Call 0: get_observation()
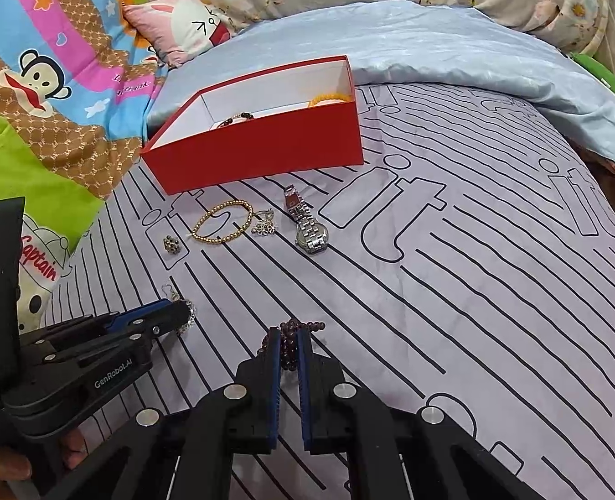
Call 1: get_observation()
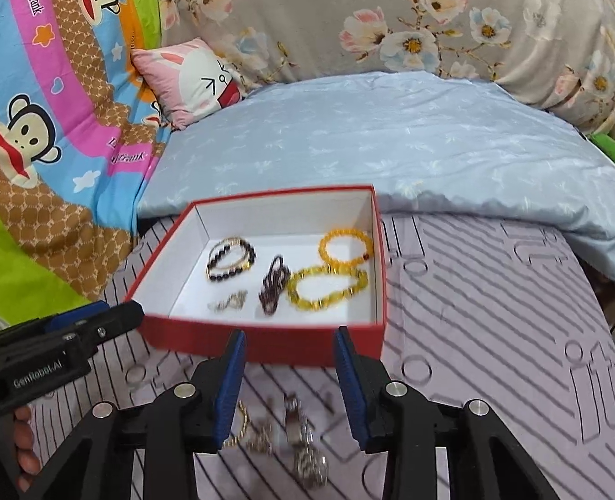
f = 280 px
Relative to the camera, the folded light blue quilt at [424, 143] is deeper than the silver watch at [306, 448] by 28.2 cm.
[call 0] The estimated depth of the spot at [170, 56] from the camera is 71.3 cm.
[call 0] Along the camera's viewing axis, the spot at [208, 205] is 27.0 cm out.
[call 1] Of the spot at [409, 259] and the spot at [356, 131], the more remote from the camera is the spot at [356, 131].
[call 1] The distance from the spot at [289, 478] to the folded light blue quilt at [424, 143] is 51.0 cm.
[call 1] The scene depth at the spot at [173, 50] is 69.9 cm.
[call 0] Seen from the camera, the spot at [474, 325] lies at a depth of 14.7 cm.
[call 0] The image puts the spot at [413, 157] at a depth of 24.7 cm.
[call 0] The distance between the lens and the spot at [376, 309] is 17.1 cm.
